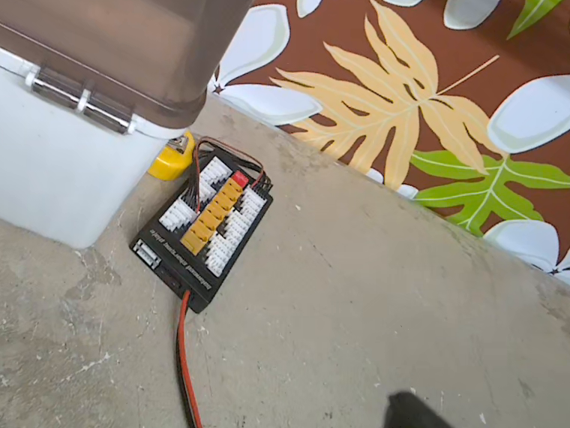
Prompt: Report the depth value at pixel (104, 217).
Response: It's about 29.9 centimetres away.

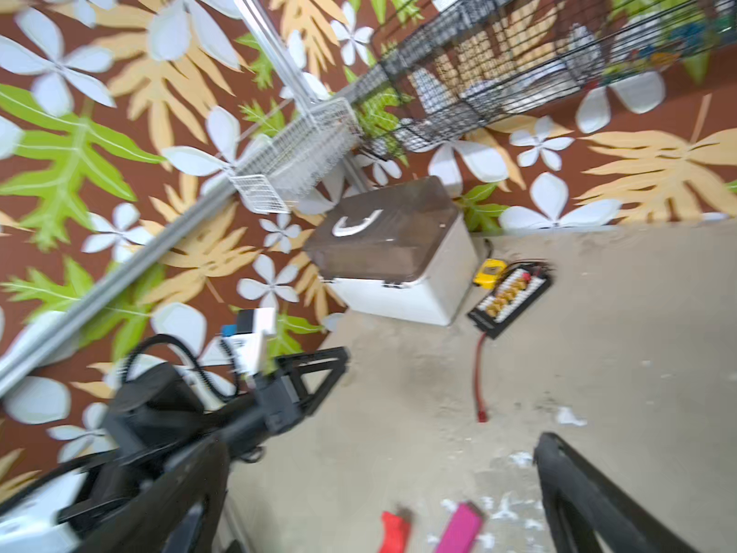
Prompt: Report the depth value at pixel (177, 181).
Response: It's about 63.6 centimetres away.

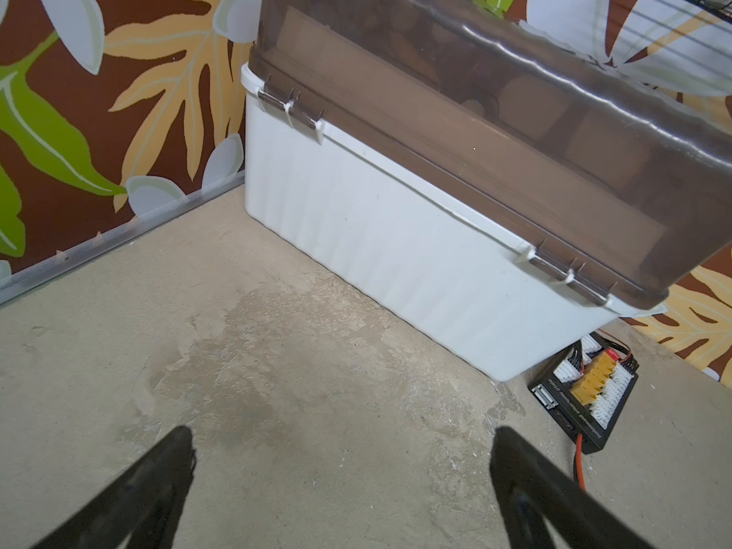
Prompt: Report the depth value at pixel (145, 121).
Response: It's about 26.9 centimetres away.

